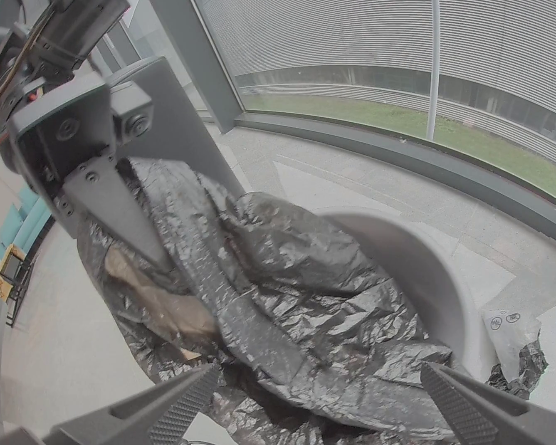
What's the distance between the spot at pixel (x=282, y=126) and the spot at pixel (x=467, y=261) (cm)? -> 80.2 cm
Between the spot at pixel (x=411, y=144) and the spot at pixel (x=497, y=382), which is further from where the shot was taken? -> the spot at pixel (x=411, y=144)
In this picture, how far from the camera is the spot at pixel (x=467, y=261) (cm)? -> 31.3 cm
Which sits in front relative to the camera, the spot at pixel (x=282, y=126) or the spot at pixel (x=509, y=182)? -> the spot at pixel (x=509, y=182)
